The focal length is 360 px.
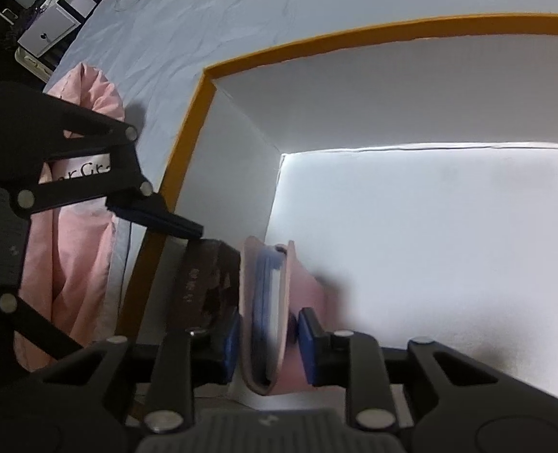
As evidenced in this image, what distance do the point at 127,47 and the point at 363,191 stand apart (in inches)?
23.31

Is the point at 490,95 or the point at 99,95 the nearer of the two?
the point at 490,95

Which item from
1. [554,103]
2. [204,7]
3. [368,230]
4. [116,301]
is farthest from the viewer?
[204,7]

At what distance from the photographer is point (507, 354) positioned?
172 mm

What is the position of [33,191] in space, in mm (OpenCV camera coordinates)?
(-106, -16, 130)

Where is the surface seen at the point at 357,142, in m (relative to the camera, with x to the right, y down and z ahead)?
(0.059, -0.063, 0.264)

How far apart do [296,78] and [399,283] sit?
0.467 ft

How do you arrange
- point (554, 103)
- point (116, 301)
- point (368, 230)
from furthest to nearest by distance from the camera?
1. point (116, 301)
2. point (368, 230)
3. point (554, 103)

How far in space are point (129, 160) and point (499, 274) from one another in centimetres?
22.4

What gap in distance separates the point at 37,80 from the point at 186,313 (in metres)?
1.851

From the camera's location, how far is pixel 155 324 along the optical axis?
187 millimetres

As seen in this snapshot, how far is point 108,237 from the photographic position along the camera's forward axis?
1.176 ft

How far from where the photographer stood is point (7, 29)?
1286mm

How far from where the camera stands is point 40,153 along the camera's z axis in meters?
0.133

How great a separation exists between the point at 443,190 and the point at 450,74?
3.28 inches

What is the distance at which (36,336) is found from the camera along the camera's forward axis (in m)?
0.119

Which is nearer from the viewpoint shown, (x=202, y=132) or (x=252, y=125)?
(x=202, y=132)

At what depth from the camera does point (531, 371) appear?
160mm

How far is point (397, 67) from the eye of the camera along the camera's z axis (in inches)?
7.02

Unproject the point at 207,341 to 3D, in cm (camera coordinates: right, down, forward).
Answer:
(-2.0, 3.2, 9.7)

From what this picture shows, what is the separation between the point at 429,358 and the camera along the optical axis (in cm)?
7.7

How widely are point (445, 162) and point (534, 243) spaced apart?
84 millimetres
